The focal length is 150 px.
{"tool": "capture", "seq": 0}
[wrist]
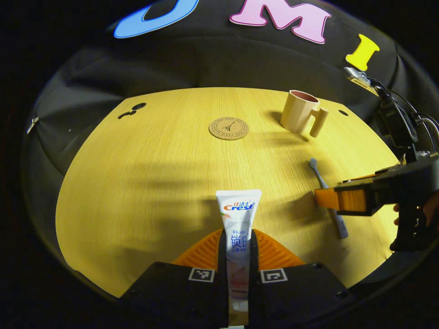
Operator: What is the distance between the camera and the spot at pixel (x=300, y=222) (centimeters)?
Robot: 17.3 centimetres.
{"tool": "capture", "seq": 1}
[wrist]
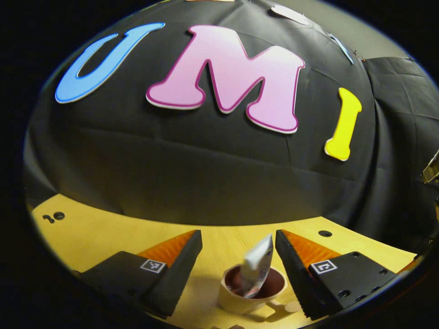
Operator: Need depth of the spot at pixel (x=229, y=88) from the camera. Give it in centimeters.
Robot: 27.2 centimetres.
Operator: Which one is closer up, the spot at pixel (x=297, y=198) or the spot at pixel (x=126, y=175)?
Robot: The spot at pixel (x=126, y=175).
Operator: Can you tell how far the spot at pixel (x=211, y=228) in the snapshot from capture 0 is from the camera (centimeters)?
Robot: 17.3 centimetres.
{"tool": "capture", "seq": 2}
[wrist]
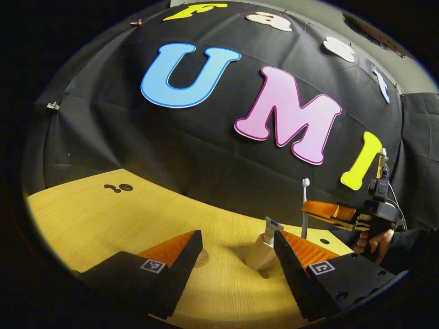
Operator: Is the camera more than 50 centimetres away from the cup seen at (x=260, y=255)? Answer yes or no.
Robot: No.
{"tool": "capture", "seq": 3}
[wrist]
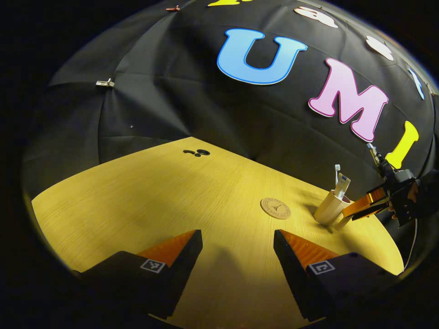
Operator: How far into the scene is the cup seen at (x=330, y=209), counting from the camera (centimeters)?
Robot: 28.8 centimetres.
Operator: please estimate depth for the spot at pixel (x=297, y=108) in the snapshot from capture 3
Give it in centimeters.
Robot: 45.2 centimetres.
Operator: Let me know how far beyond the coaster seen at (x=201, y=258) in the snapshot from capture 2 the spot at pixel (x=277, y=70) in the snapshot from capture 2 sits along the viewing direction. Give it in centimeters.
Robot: 12.5 centimetres.
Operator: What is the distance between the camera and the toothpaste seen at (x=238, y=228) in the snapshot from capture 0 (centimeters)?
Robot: 12.8 centimetres.
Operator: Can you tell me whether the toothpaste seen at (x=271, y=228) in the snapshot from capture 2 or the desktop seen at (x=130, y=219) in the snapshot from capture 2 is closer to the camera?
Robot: The toothpaste.
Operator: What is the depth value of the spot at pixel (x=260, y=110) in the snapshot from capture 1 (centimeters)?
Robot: 29.7 centimetres.
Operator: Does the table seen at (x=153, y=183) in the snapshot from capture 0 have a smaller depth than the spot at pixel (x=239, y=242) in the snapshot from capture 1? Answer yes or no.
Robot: Yes.
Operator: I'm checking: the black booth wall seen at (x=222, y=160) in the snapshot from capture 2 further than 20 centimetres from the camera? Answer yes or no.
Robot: Yes.
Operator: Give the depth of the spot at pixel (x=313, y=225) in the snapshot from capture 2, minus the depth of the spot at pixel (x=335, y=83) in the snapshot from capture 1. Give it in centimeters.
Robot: 22.4 centimetres.
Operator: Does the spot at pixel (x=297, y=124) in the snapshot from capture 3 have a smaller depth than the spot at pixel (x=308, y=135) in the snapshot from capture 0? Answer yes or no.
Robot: No.
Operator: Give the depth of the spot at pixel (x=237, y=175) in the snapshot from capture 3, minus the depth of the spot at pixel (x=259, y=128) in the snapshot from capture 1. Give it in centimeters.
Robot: 13.7 centimetres.
